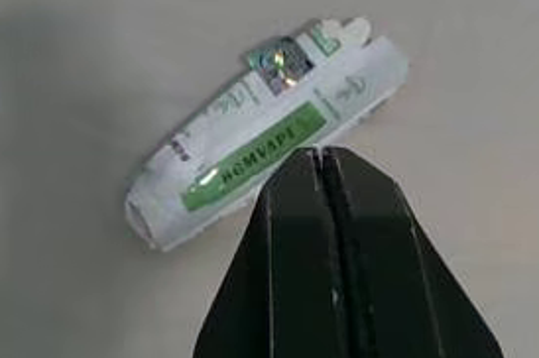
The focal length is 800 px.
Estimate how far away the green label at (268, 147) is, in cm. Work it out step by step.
True size: about 6.5 cm
Edge pixels: (185, 207), (318, 112)
Size in pixels = sqrt((318 - 185)^2 + (207 - 112)^2) = 163 px
Depth = focal length * true size / size in pixels = 800 * 6.5 / 163 = 31.9 cm
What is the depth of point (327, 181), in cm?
9.6
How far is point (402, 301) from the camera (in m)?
0.074
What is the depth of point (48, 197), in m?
0.335
